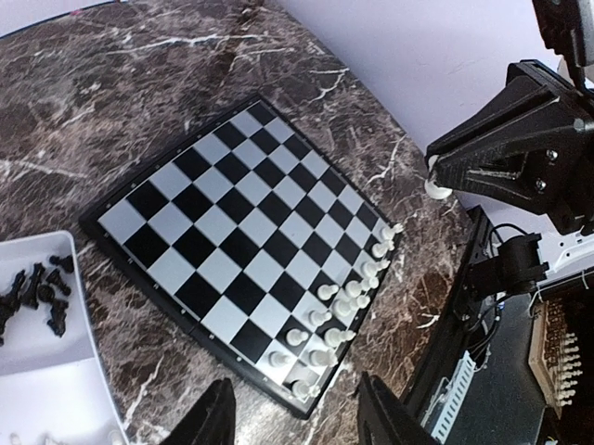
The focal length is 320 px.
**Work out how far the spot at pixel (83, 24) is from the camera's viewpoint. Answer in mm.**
327

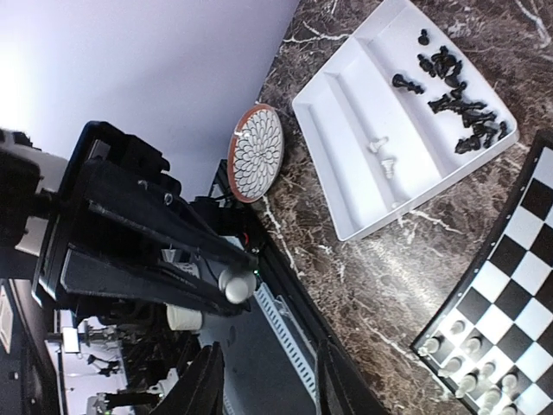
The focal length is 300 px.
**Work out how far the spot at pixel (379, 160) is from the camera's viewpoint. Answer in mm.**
383

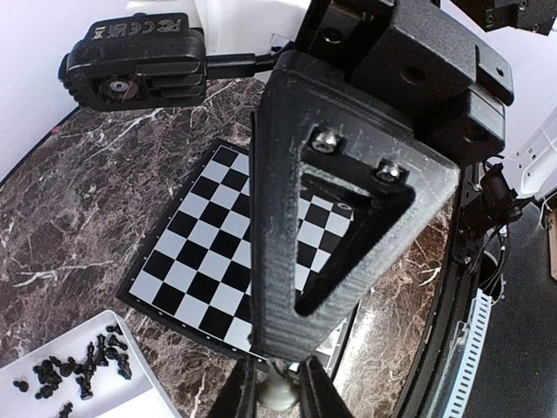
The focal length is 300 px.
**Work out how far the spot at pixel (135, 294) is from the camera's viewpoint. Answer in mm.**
327

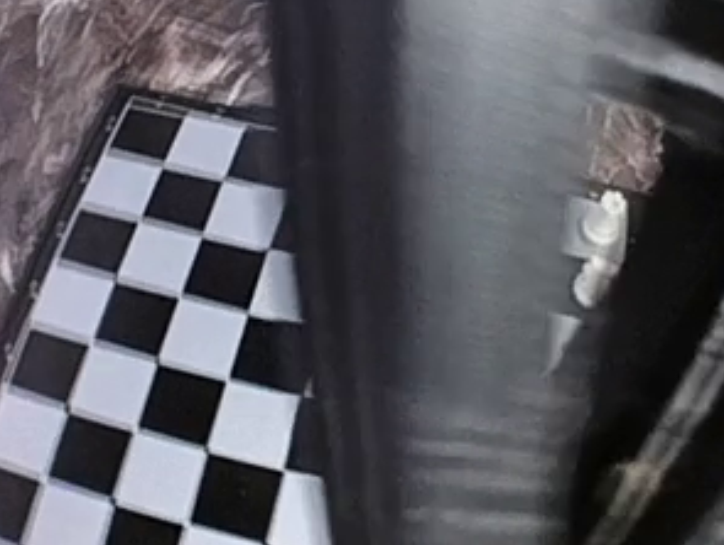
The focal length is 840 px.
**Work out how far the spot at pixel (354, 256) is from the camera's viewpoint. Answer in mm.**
46

